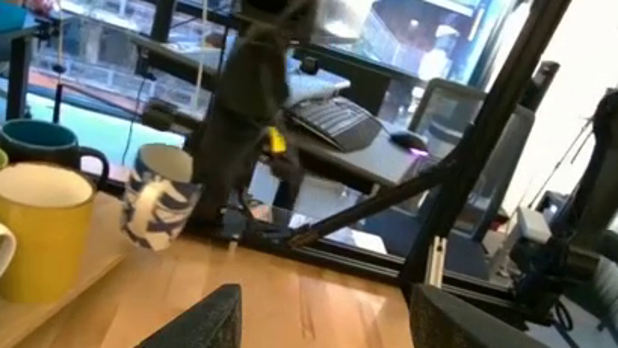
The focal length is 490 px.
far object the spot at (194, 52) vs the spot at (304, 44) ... The spot at (194, 52)
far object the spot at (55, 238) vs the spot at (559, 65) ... The spot at (559, 65)
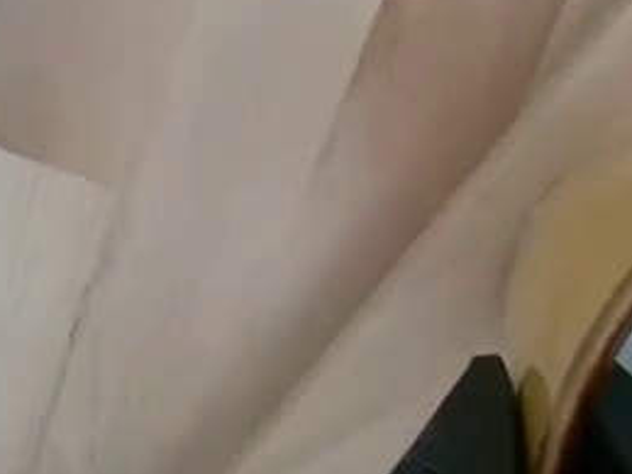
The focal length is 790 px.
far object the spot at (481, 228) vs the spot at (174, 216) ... The spot at (174, 216)
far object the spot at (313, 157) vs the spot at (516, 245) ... The spot at (313, 157)
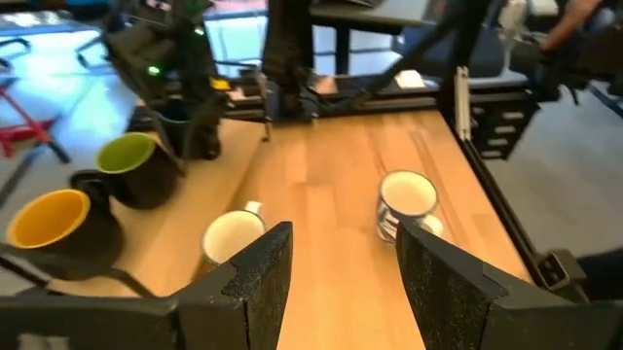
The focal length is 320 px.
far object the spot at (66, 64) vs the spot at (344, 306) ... The spot at (66, 64)
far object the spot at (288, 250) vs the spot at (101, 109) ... The spot at (101, 109)
